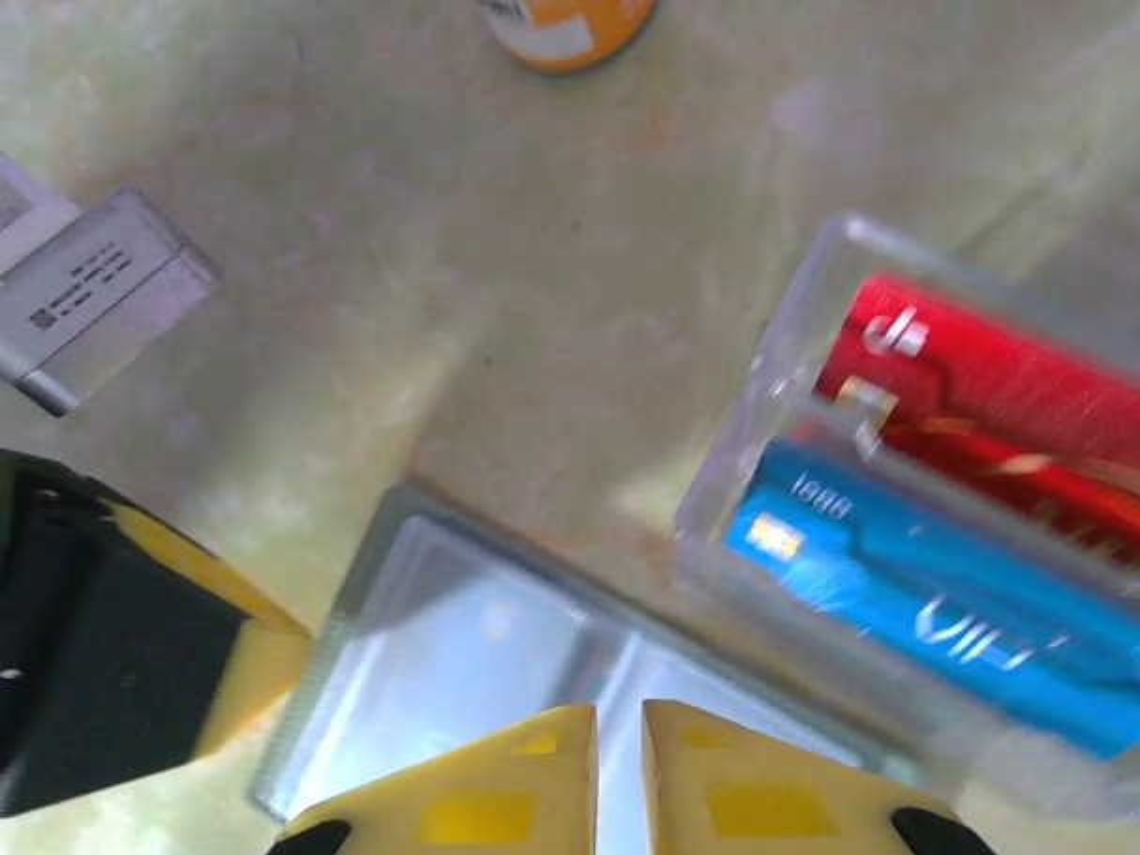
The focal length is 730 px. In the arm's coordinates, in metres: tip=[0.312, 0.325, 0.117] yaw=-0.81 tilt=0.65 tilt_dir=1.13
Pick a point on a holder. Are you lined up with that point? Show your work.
Holder: pixel (479, 658)
Spot straight below the gripper: (722, 654)
Offset right in the image ≈ -0.064 m
Offset up in the image ≈ -0.001 m
Image right, in the arm's axes = (cos(yaw), sin(yaw)) = (cos(-0.81), sin(-0.81)) = (0.689, -0.724)
Image up, in the arm's axes = (-sin(yaw), cos(yaw)) = (0.724, 0.689)
Move = offset right × image right + offset up × image up = -0.064 × (0.689, -0.724) + (-0.001) × (0.724, 0.689) = (-0.045, 0.046) m
Target = tip + move = (0.312, 0.325) + (-0.045, 0.046) = (0.267, 0.371) m
Length of the move = √((-0.045)² + 0.046²) = 0.064 m
Lined up (within 0.02 m)? 0.064 ≥ 0.02, so no
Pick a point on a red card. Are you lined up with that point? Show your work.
Red card: pixel (1024, 395)
Spot straight below the gripper: (722, 654)
Offset right in the image ≈ 0.063 m
Offset up in the image ≈ 0.050 m
Image right, in the arm's axes = (cos(yaw), sin(yaw)) = (cos(-0.81), sin(-0.81)) = (0.689, -0.724)
Image up, in the arm's axes = (-sin(yaw), cos(yaw)) = (0.724, 0.689)
Move = offset right × image right + offset up × image up = 0.063 × (0.689, -0.724) + 0.050 × (0.724, 0.689) = (0.080, -0.011) m
Target = tip + move = (0.312, 0.325) + (0.080, -0.011) = (0.392, 0.314) m
Length of the move = √(0.080² + (-0.011)²) = 0.081 m
Lined up (within 0.02 m)? 0.081 ≥ 0.02, so no
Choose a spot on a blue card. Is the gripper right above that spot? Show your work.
Blue card: pixel (939, 598)
Spot straight below the gripper: (722, 654)
Offset right in the image ≈ 0.048 m
Offset up in the image ≈ 0.015 m
Image right, in the arm's axes = (cos(yaw), sin(yaw)) = (cos(-0.81), sin(-0.81)) = (0.689, -0.724)
Image up, in the arm's axes = (-sin(yaw), cos(yaw)) = (0.724, 0.689)
Move = offset right × image right + offset up × image up = 0.048 × (0.689, -0.724) + 0.015 × (0.724, 0.689) = (0.044, -0.024) m
Target = tip + move = (0.312, 0.325) + (0.044, -0.024) = (0.356, 0.301) m
Length of the move = √(0.044² + (-0.024)²) = 0.050 m
Lined up (within 0.02 m)? 0.050 ≥ 0.02, so no
